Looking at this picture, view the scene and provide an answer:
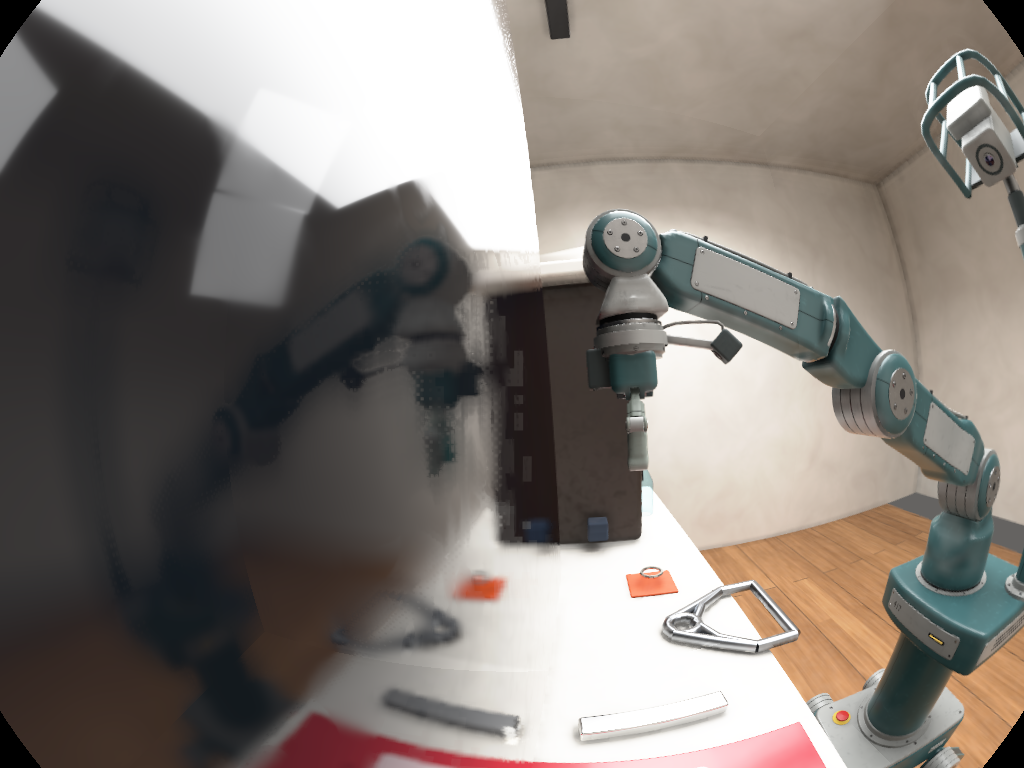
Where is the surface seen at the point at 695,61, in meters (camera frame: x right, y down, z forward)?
(1.030, -1.811, 1.300)

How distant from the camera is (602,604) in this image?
580mm

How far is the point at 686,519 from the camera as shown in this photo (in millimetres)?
2266

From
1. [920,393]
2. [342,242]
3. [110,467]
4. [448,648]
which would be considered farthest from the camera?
[920,393]

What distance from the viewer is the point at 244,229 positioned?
0.036 m

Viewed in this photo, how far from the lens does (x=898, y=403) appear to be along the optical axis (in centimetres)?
23.6

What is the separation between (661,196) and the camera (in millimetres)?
2352

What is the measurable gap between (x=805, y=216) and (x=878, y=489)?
2.418m

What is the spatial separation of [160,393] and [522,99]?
8.016ft

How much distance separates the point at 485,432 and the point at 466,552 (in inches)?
2.14

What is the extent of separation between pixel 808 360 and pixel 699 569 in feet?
1.793

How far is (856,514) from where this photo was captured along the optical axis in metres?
1.958

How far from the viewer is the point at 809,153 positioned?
1.861 metres

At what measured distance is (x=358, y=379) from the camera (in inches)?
2.55

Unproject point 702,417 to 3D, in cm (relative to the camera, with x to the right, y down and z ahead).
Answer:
(130.6, 23.0, 227.3)

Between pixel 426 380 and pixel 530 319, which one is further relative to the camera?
pixel 530 319

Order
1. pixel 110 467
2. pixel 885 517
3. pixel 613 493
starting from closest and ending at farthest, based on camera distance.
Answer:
1. pixel 110 467
2. pixel 613 493
3. pixel 885 517

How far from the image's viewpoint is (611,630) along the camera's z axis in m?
0.492

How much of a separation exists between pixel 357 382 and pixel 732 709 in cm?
52.2

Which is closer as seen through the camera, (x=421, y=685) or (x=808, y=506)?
(x=421, y=685)

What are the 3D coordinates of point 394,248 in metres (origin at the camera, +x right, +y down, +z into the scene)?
(-0.028, -0.033, 0.081)

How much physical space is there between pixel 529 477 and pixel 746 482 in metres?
2.623
